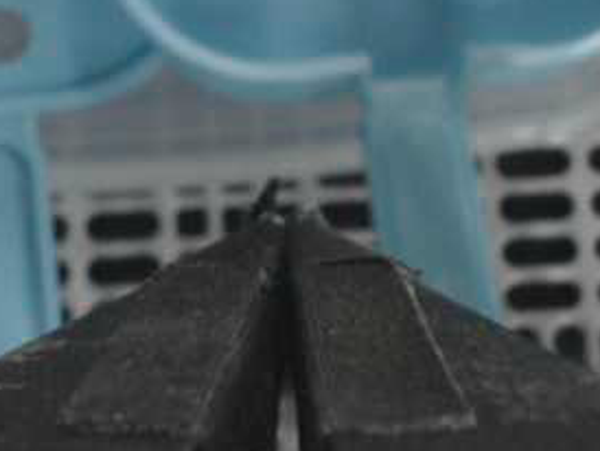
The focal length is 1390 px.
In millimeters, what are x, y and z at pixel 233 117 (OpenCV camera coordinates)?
(-18, -29, 372)

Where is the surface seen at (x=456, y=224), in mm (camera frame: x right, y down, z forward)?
(37, 0, 332)

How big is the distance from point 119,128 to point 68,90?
17mm

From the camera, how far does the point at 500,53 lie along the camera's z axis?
341 millimetres

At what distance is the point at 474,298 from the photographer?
1.076 feet

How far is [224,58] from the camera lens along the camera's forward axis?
0.33m

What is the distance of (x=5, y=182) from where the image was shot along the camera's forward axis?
1.189 ft

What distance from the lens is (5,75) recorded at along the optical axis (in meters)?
0.36

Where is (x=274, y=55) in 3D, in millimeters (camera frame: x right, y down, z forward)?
(-7, -45, 364)

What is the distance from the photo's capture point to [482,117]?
36.4 centimetres

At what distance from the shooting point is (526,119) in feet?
1.22

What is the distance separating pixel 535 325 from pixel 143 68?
0.16m

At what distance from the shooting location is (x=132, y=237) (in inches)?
17.75

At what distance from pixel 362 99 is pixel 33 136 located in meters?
0.09

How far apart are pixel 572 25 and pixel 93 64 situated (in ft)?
0.41

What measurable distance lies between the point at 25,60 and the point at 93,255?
95 mm

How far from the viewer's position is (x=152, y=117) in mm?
370
